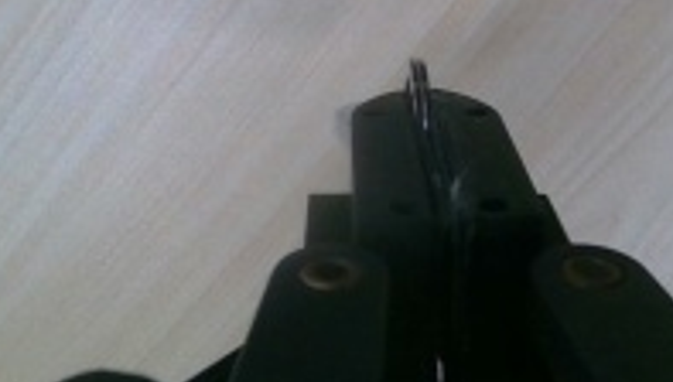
How far does the camera sit from the point at (x=452, y=76)?

20.3 cm.

How far does the camera sit from the point at (x=114, y=175)?

20.8 cm.

How far does the camera sit from the point at (x=548, y=305)?

7.0 cm.

How far does the camera sit from the point at (x=70, y=107)?

20.3 cm.

How far does the camera sit from the point at (x=230, y=216)?

21.2 cm.

How far does the camera sit from the point at (x=541, y=5)?

19.8 cm.

If I drew a straight line from the point at (x=452, y=76) to the point at (x=230, y=216), how long would it be?

7.4 cm.

